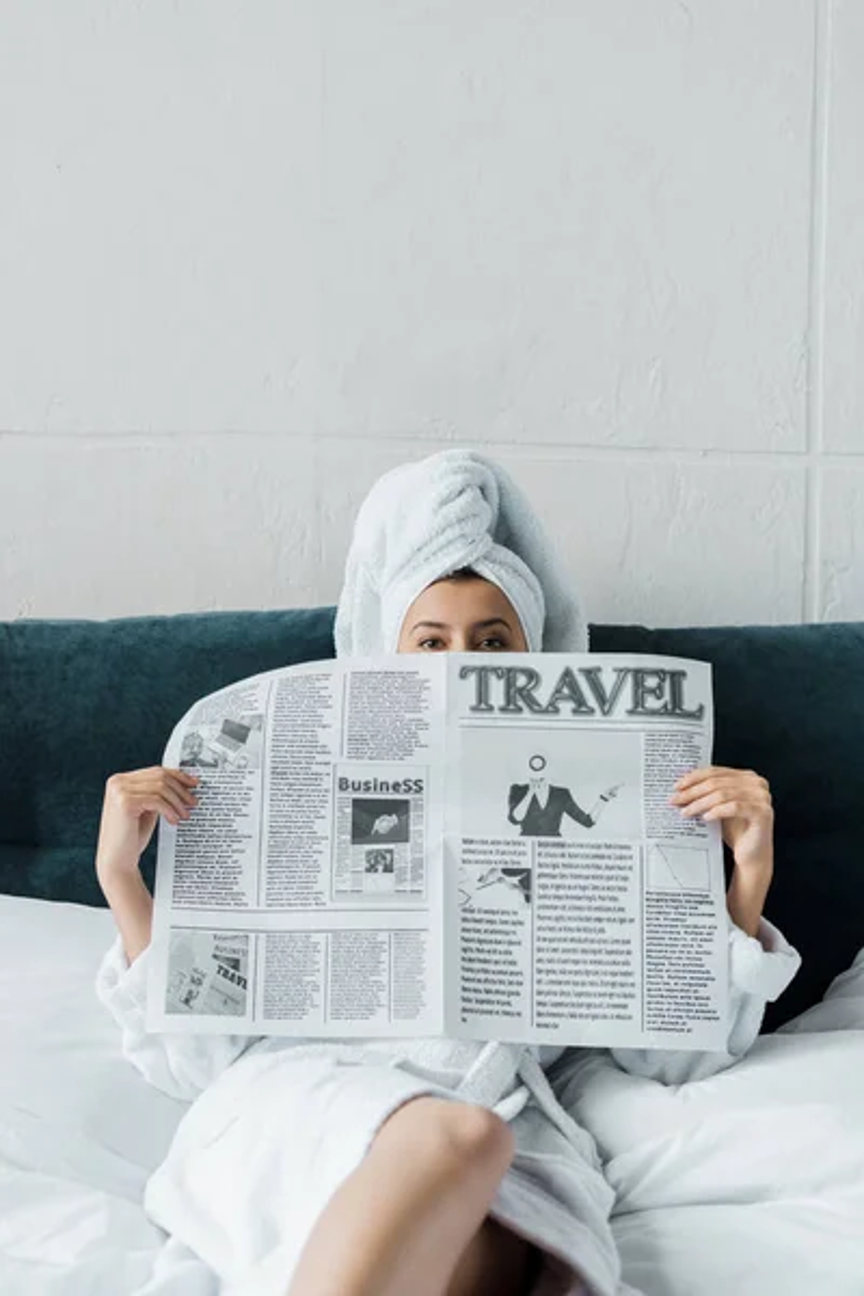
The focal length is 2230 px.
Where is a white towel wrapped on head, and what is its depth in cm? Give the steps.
Position in the image: (448, 543)
Edge pixels: (353, 545), (560, 564)
Apparent span = √((560 − 353)² + (564 − 545)²) = 208 px
Physical span ≈ 23.1 cm
Distance from the camera = focal length × physical span ÷ apparent span = 2230 × 23.1 ÷ 208 = 247.7 cm
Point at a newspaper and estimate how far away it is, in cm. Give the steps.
Position in the image: (446, 856)
Edge pixels: (160, 865), (718, 847)
Apparent span = √((718 − 160)² + (865 − 847)²) = 558 px
Physical span ≈ 55.8 cm
Distance from the camera = focal length × physical span ÷ apparent span = 2230 × 55.8 ÷ 558 = 223.0 cm
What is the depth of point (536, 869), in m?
2.228
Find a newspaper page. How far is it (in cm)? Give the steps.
Position in the image: (584, 854)
Edge pixels: (562, 655), (601, 1044)
Apparent span = √((601 − 562)² + (1044 − 655)²) = 391 px
Physical span ≈ 39.1 cm
Distance from the camera = focal length × physical span ÷ apparent span = 2230 × 39.1 ÷ 391 = 223.0 cm
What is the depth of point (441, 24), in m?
2.755
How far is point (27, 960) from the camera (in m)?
2.312
